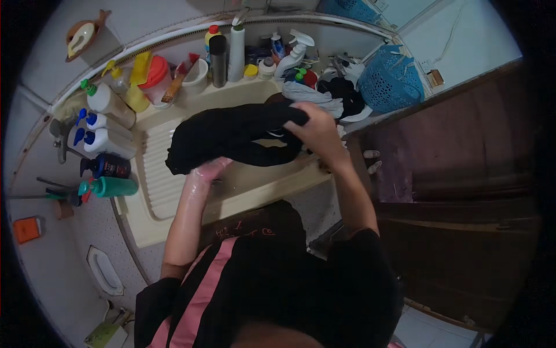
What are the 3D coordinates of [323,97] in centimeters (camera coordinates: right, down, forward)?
(16.9, -25.3, 57.2)

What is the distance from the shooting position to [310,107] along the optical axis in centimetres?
28.7

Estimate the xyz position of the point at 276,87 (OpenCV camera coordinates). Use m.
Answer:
(0.005, -0.336, 0.665)

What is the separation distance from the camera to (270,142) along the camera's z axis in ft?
1.253

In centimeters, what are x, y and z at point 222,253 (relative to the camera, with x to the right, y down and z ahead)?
(-9.4, 15.0, 28.5)

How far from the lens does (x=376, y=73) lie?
636 millimetres

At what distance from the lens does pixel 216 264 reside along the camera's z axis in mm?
256

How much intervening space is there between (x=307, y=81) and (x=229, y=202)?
54.9 centimetres

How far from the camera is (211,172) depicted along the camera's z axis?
36.2cm

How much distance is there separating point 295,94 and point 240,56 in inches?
9.04

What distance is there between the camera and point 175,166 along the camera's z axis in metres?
0.350

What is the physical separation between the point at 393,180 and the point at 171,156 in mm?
2079

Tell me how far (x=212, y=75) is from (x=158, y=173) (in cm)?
39.7

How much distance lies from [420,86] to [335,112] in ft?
1.970

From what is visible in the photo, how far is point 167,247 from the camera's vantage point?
0.318 meters

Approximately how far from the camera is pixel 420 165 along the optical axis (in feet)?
5.920

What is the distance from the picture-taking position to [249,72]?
605 mm

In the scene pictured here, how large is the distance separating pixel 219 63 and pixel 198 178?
0.384 meters
